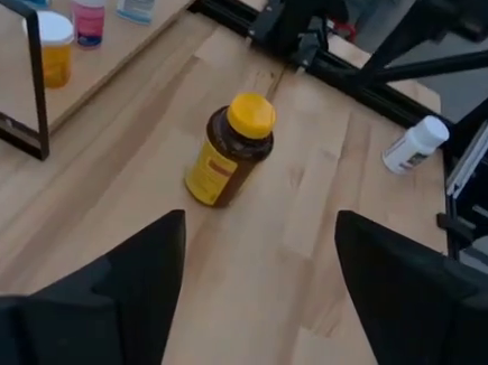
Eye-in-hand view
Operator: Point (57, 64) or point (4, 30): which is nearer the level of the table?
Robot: point (4, 30)
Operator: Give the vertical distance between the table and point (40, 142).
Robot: 3.1 cm
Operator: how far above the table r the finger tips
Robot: 27.1 cm
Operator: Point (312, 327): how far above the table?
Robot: 0.0 cm
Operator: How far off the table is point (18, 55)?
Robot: 4.5 cm
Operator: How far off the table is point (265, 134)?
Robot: 12.8 cm
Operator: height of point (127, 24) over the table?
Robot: 4.4 cm
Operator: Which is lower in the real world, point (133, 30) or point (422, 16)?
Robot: point (133, 30)
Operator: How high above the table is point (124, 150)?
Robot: 0.0 cm
